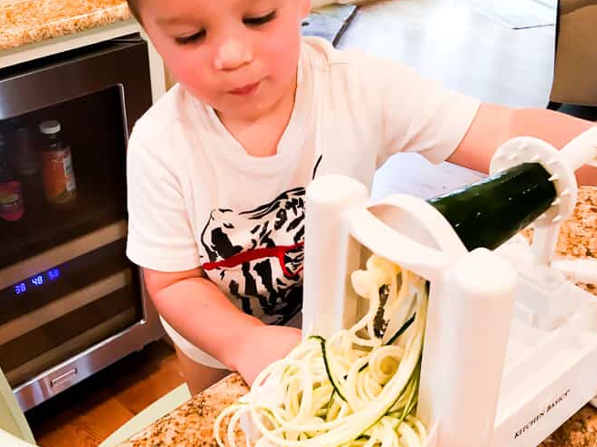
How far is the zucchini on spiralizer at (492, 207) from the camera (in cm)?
50.8
